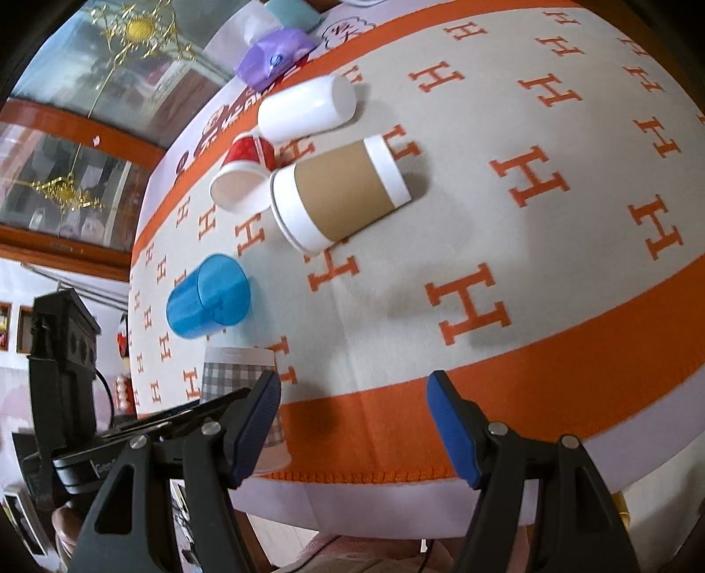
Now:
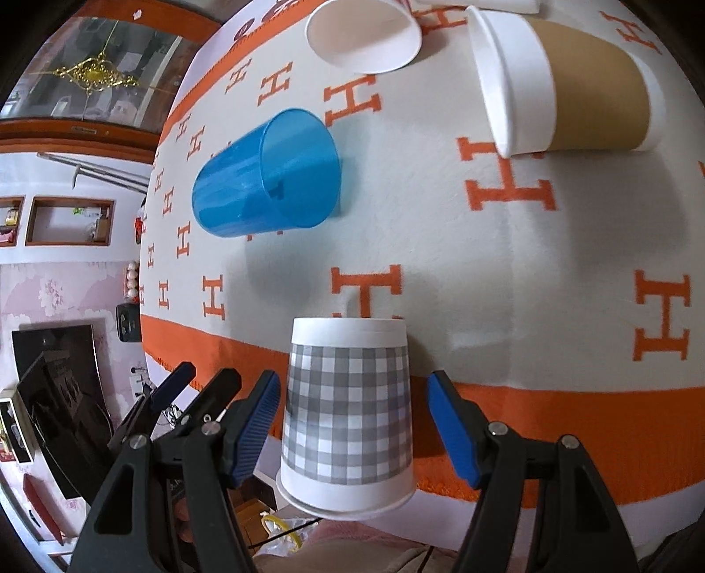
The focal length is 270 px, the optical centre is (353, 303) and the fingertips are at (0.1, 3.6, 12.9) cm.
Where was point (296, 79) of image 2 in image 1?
[218, 219]
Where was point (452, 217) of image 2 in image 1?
[305, 299]
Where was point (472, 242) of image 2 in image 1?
[317, 310]
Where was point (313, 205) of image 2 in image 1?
[234, 310]
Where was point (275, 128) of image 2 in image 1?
[203, 271]
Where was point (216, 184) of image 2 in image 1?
[182, 303]
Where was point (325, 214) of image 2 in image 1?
[242, 314]
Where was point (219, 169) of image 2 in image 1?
[183, 292]
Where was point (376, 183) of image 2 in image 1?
[267, 288]
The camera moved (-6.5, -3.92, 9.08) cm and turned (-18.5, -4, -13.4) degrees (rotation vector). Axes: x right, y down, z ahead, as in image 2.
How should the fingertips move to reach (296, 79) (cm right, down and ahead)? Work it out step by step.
Same point in image 1: (218, 219)
Lens distortion: too large to triangulate
Depth by eye ~ 18.2 cm
Right of the camera ~ -5.3 cm
Down from the camera ~ -20.8 cm
Offset = (right, down, depth) - fingertips = (-5.3, -20.8, 18.2) - (0.1, 3.6, 12.9) = (-5.4, -24.4, 5.3) cm
Would the fingertips close on that exact spot? no
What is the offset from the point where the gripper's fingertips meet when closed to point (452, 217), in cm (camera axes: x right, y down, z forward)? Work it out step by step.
Same point in image 1: (305, 299)
Lens distortion: too large to triangulate
Depth by eye ~ 12.5 cm
Right of the camera ~ 5.0 cm
Down from the camera ~ -4.3 cm
Offset = (right, down, depth) - fingertips = (5.0, -4.3, 12.5) - (0.1, 3.6, 12.9) = (4.9, -7.9, -0.4) cm
Would the fingertips close on that exact spot? no
